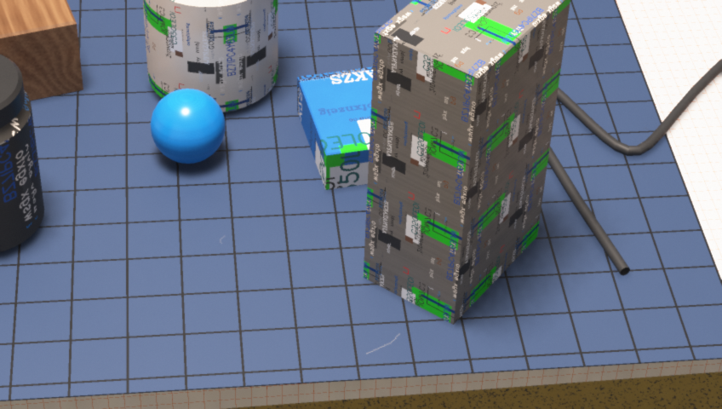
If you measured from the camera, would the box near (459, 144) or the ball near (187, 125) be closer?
the box
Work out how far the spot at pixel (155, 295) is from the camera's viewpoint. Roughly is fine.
0.89 m
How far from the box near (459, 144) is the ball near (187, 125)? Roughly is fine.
0.20 m
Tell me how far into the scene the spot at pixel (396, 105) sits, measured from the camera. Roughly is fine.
0.81 m
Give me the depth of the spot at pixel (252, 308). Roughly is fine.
0.88 m
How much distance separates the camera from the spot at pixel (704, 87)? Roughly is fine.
1.03 m
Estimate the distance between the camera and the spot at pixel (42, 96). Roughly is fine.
1.00 m
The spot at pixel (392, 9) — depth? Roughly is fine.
1.09 m
